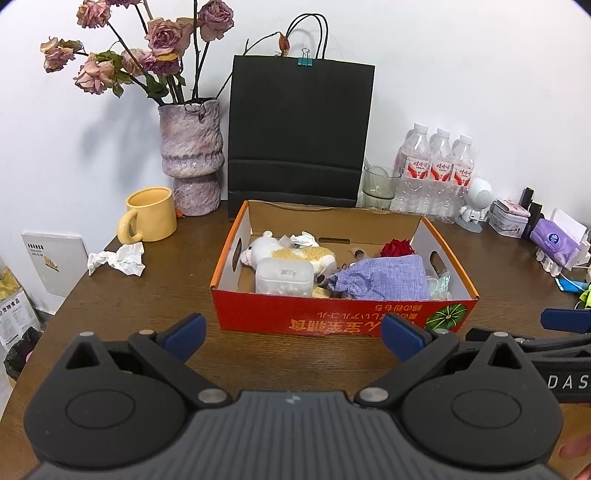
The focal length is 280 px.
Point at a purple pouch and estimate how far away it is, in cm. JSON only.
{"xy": [384, 279], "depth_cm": 34.3}
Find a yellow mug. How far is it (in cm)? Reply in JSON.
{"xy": [150, 214], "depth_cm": 45.0}
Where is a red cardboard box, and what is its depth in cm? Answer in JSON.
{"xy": [344, 319], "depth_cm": 30.9}
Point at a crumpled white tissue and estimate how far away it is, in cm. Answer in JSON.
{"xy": [118, 259], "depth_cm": 40.5}
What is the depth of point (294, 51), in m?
0.47
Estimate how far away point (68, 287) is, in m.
0.87
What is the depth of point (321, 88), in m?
0.43
